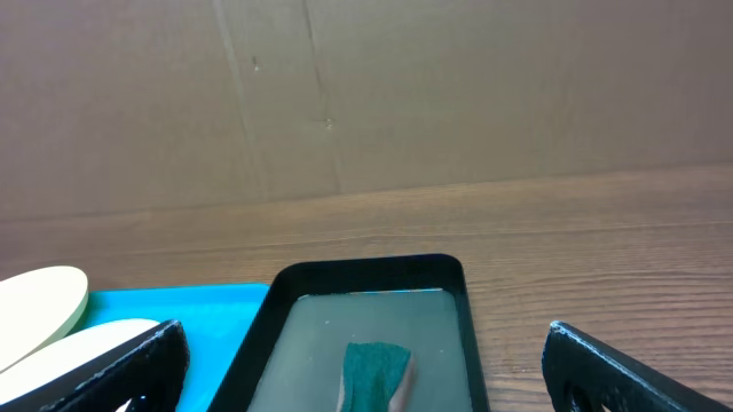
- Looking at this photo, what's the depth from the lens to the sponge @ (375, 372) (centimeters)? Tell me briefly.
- The camera is separated from the sponge @ (375, 372) by 27.2 centimeters.
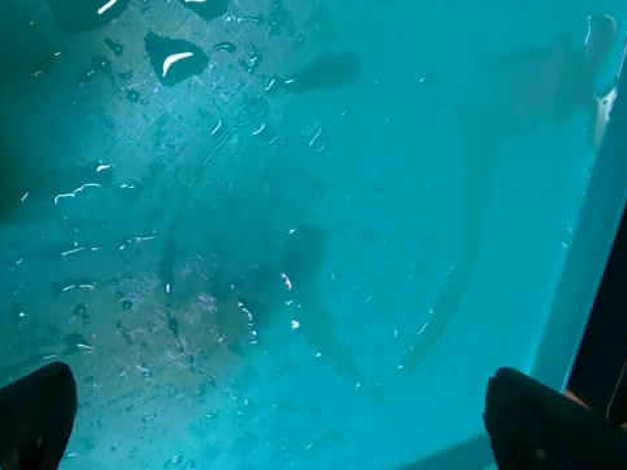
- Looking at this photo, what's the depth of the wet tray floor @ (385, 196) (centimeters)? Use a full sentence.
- The camera is separated from the wet tray floor @ (385, 196) by 17.8 centimeters.
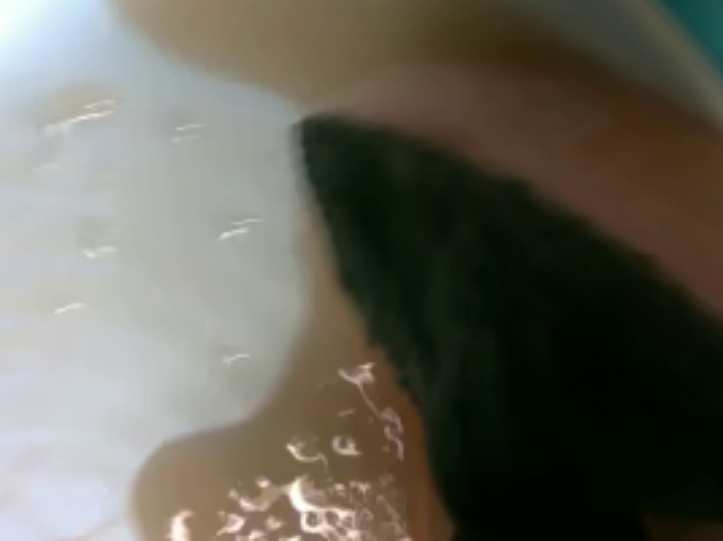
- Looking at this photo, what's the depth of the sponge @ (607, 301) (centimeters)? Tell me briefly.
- The camera is separated from the sponge @ (607, 301) by 8.6 centimeters.
